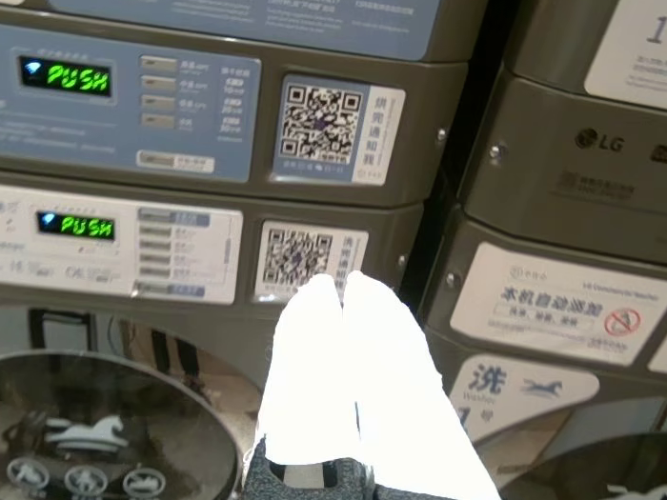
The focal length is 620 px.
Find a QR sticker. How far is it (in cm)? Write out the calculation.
Pixel: (323, 109)
Opposite edges: (316, 161), (326, 87)
Apparent size = √((326 - 316)² + (161 - 87)²) = 75 px
True size ≈ 6.1 cm
Distance = focal length · true size / apparent size = 620 · 6.1 / 75 = 50.4 cm
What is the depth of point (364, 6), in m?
0.46
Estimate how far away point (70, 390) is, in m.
0.72
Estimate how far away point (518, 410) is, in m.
0.70
